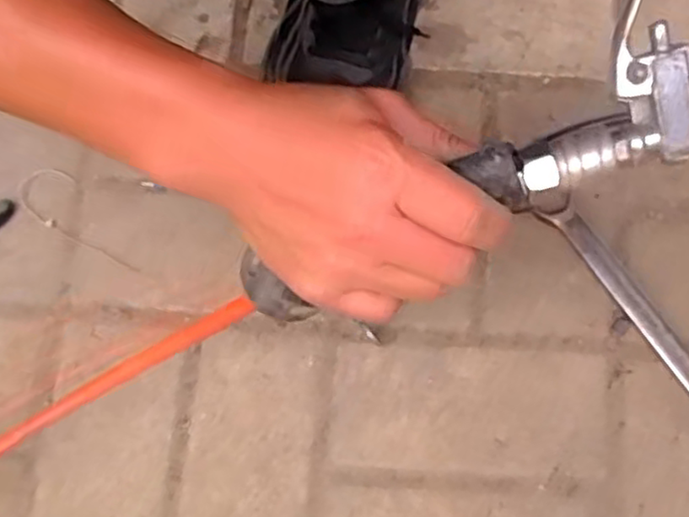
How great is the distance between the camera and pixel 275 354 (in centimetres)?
49.0

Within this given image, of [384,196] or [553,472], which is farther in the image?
[553,472]

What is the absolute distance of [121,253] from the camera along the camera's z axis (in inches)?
21.02

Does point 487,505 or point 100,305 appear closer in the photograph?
point 487,505

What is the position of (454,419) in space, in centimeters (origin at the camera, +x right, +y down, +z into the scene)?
(7.6, 11.1, 44.8)

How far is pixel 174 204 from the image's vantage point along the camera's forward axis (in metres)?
0.539

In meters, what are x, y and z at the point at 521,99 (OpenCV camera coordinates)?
(0.137, -0.121, 0.517)

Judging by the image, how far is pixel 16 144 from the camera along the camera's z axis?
57.0 cm

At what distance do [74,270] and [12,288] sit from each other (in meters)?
0.046

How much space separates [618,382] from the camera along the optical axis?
436 mm

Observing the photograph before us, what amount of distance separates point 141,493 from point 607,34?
48.1 cm

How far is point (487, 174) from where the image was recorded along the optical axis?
26.6cm

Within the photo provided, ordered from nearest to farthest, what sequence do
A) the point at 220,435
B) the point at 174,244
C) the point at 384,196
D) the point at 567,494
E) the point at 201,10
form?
the point at 384,196 → the point at 567,494 → the point at 220,435 → the point at 174,244 → the point at 201,10

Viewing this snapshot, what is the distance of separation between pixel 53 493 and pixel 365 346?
23.3 cm

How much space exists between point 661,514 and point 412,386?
190 mm

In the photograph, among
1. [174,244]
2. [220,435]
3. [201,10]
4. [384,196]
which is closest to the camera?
[384,196]

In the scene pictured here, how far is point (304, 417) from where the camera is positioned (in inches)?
18.54

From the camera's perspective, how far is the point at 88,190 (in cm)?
55.4

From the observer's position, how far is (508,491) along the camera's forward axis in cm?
42.5

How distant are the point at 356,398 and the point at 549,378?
0.447 ft

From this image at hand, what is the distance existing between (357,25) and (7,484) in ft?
1.276

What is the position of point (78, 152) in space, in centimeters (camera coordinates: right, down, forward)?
(-19.4, -7.6, 56.5)

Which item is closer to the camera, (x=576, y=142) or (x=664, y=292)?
(x=576, y=142)
